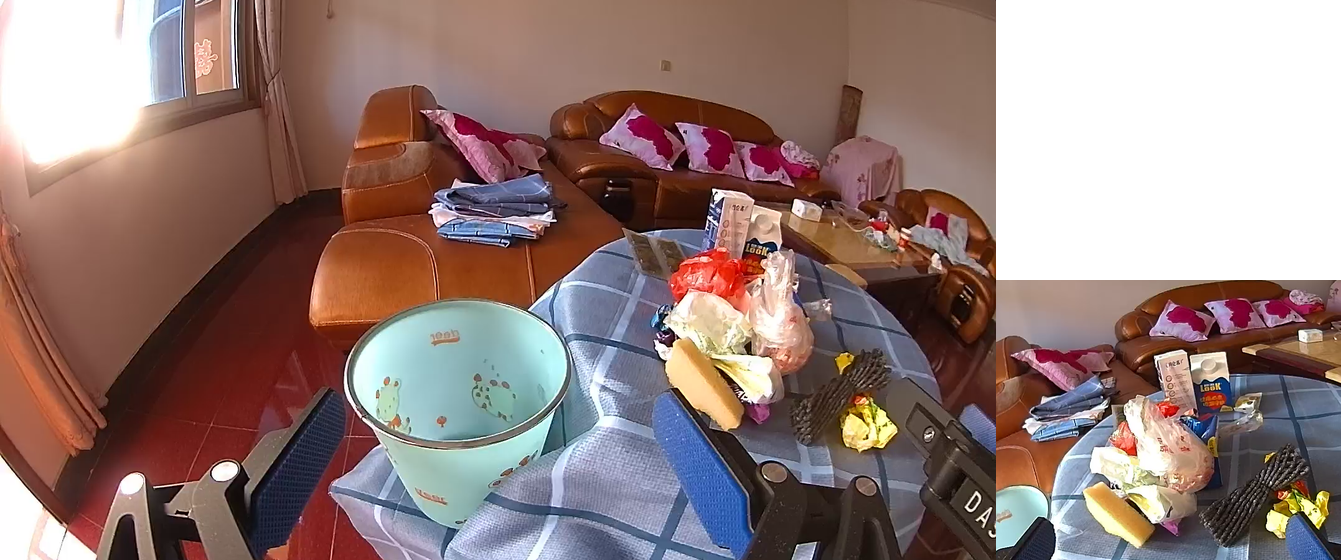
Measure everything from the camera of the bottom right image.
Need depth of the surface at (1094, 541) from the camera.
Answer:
288 millimetres
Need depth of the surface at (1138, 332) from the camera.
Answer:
2473 millimetres
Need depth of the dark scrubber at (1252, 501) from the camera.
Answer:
262 millimetres
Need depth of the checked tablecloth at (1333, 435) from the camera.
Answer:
395 millimetres
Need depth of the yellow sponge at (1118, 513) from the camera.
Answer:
286 millimetres
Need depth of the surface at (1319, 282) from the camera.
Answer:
3380 millimetres
